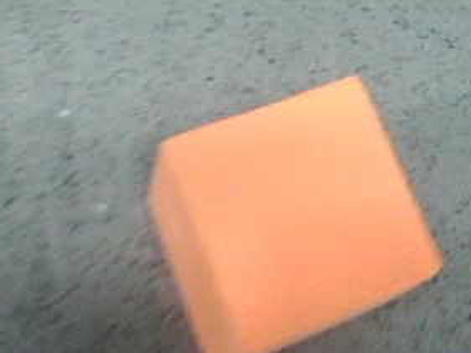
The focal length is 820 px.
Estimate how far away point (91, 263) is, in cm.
26.2
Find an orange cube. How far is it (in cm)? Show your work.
Location: (292, 228)
Endpoints: (238, 115), (329, 326)
Apparent size = √((329 − 238)² + (326 − 115)²) = 230 px
Actual size ≈ 5.9 cm
Distance = focal length × actual size / apparent size = 820 × 5.9 / 230 = 21.0 cm
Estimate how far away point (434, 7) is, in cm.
31.6
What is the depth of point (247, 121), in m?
0.22
